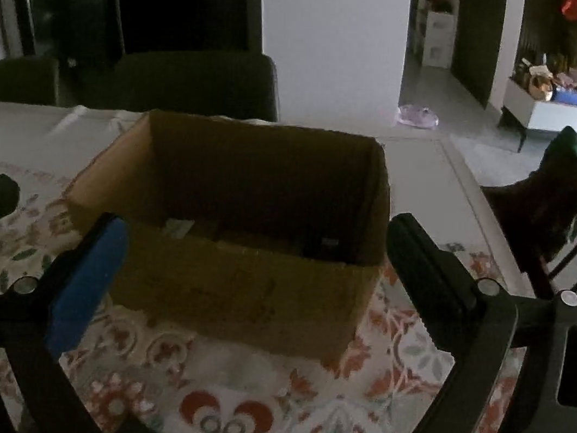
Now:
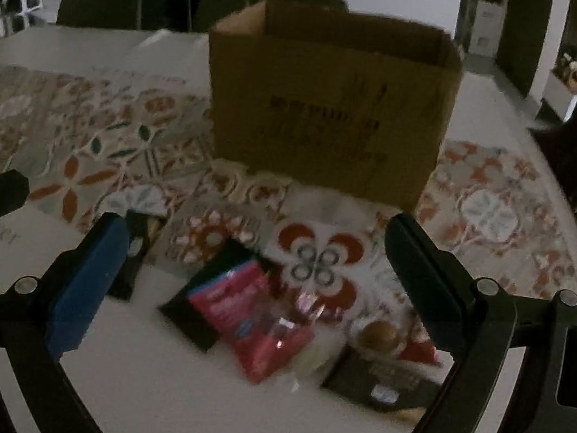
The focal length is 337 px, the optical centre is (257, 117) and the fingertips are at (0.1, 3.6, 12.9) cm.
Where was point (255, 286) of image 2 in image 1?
out of view
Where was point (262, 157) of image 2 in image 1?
[160, 308]
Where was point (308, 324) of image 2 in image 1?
out of view
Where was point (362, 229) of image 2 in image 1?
[273, 393]
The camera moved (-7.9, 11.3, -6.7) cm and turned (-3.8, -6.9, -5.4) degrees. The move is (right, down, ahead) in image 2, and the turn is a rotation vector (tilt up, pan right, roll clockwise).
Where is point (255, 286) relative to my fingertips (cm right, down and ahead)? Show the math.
Same point in image 1: out of view, so can't triangulate
Depth ≈ 21.4 cm
Right of the camera ≈ -0.1 cm
Down from the camera ≈ 11.8 cm
Offset = (right, down, depth) - fingertips = (-0.1, 11.8, 21.4) - (0.1, 3.6, 12.9) = (-0.2, 8.2, 8.5) cm
Would the fingertips close on that exact spot? no
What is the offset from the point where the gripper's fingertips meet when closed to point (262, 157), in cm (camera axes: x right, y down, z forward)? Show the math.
Same point in image 1: (160, 308)
Lens distortion: too large to triangulate
Depth ≈ 35.2 cm
Right of the camera = (x - centre x) * depth / focal length = (262 - 257) * 35.2 / 337 = 0.5 cm
Down from the camera = (y - centre y) * depth / focal length = (157 - 117) * 35.2 / 337 = 4.2 cm
Offset = (right, down, depth) - fingertips = (0.5, 4.2, 35.2) - (0.1, 3.6, 12.9) = (0.4, 0.6, 22.3) cm
Would the fingertips close on that exact spot? no
